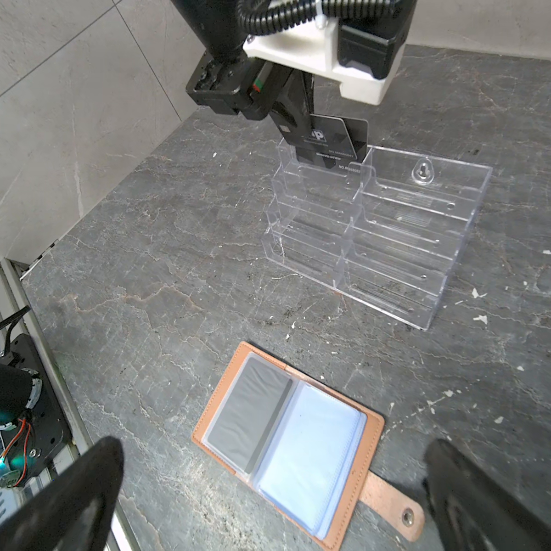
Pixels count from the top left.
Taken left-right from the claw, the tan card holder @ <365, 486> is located 7.5 centimeters to the right.
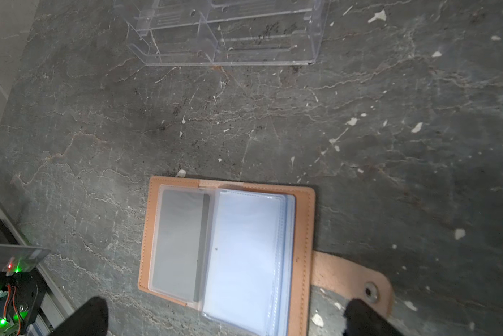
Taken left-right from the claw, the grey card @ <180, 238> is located 4.0 centimeters to the left.
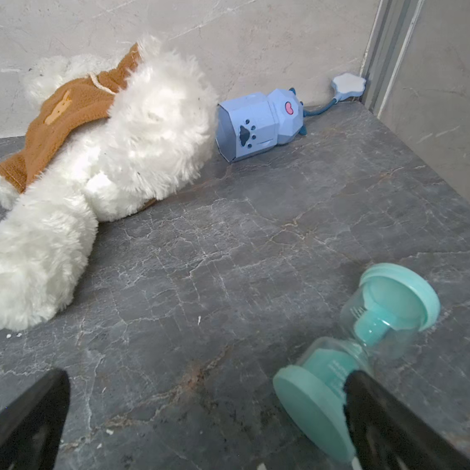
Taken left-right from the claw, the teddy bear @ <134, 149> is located 3.8 centimeters to the left.
